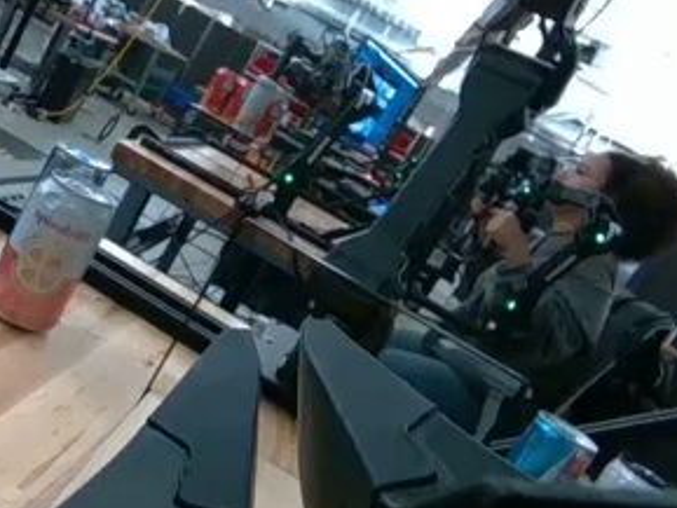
**Question:** How much farther from the camera is the spot at (619, 52) than the spot at (221, 190) in feet?
**Answer:** 10.6

**Question:** Which of the spot at (176, 92) or the spot at (24, 382) is the shorter distance from the camera?
**Answer:** spot at (24, 382)

**Question:** Judge whether the spot at (78, 209) lies more than 5 feet away from the camera.
**Answer:** No.

**Question:** Depth estimate for the spot at (94, 40), please. I need it in feet.
**Answer:** 17.4

